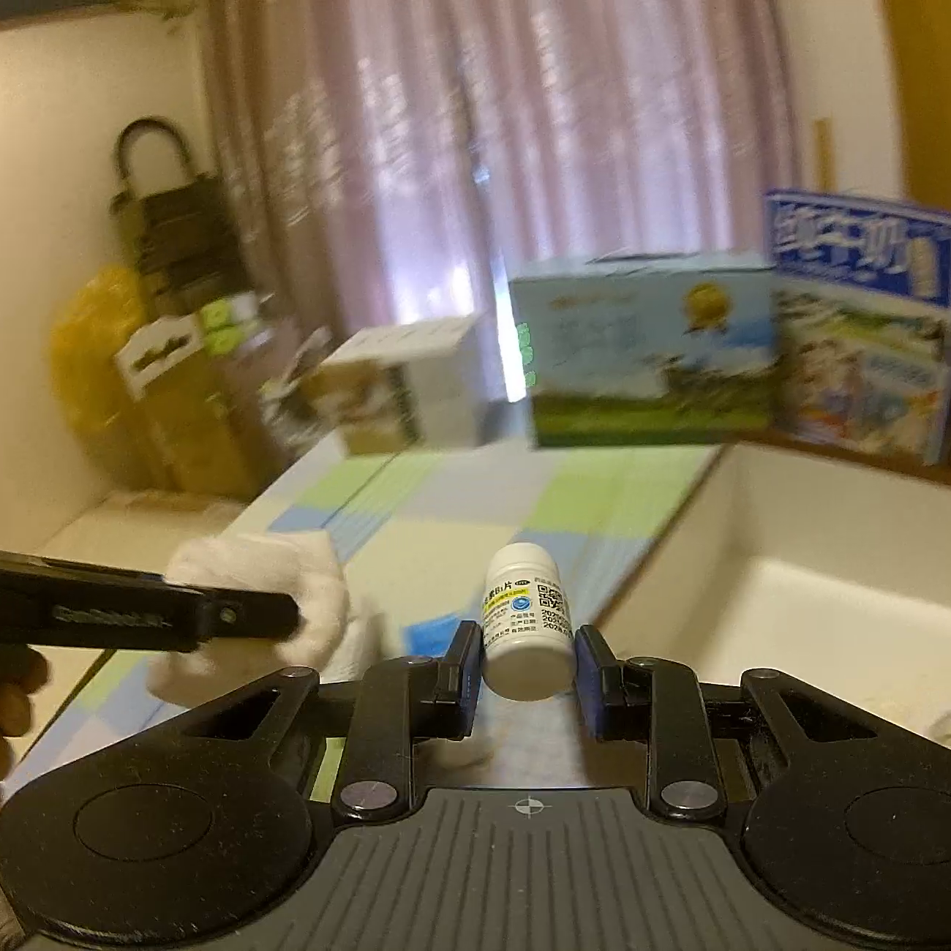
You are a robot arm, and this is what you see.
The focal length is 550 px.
depth of the small white pill bottle
Roughly is fine.
Answer: Approx. 129 millimeters.
what is distance of the open cardboard box to the camera
Roughly is fine.
Answer: Approx. 386 millimeters.
Do you know how wide the small white pill bottle is? Roughly is fine.
Answer: Approx. 22 millimeters.
